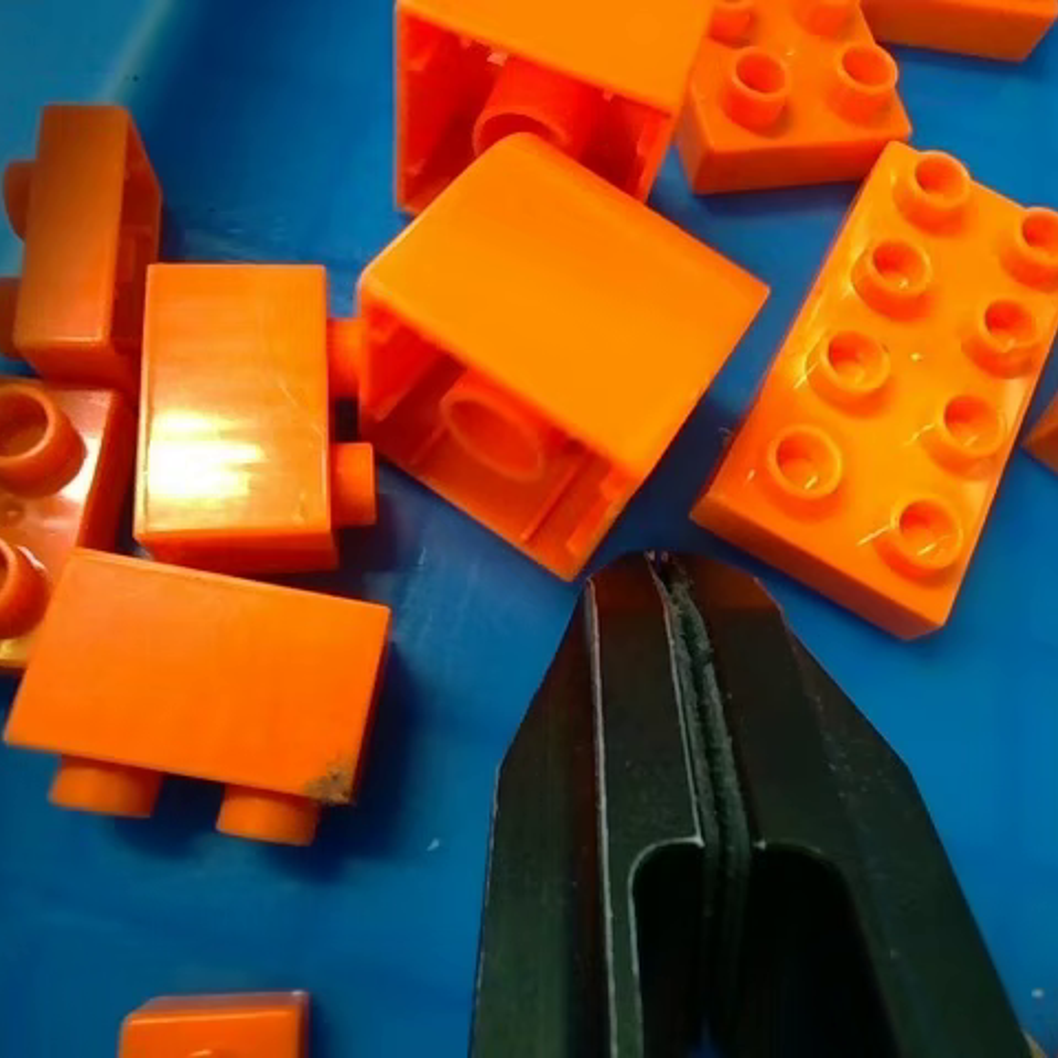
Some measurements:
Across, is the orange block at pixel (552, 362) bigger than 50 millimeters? No
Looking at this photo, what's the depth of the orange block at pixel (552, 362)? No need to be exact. 3 inches from the camera.
